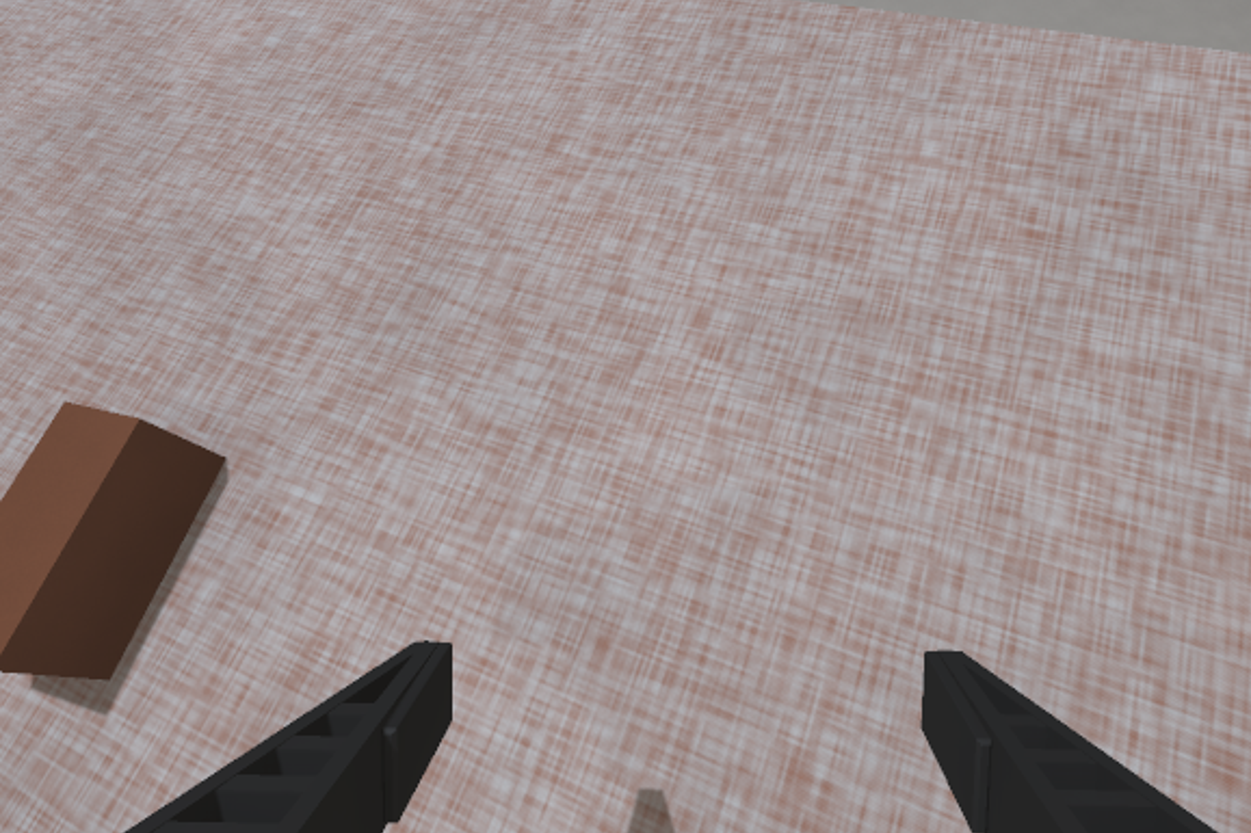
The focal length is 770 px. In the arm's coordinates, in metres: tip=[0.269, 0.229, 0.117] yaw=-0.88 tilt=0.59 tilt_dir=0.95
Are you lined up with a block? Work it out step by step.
Block: at (91, 537)
Going straight down, the gripper lands at: (742, 703)
Offset right in the image ≈ -0.156 m
Offset up in the image ≈ 0.033 m
Image right, in the arm's axes = (cos(yaw), sin(yaw)) = (cos(-0.88), sin(-0.88)) = (0.637, -0.771)
Image up, in the arm's axes = (-sin(yaw), cos(yaw)) = (0.771, 0.637)
Move = offset right × image right + offset up × image up = -0.156 × (0.637, -0.771) + 0.033 × (0.771, 0.637) = (-0.074, 0.141) m
Goal = tip + move = (0.269, 0.229) + (-0.074, 0.141) = (0.195, 0.370) m
Distance to move = √((-0.074)² + 0.141²) = 0.159 m
Lined up (within 0.02 m)? 0.159 ≥ 0.02, so no
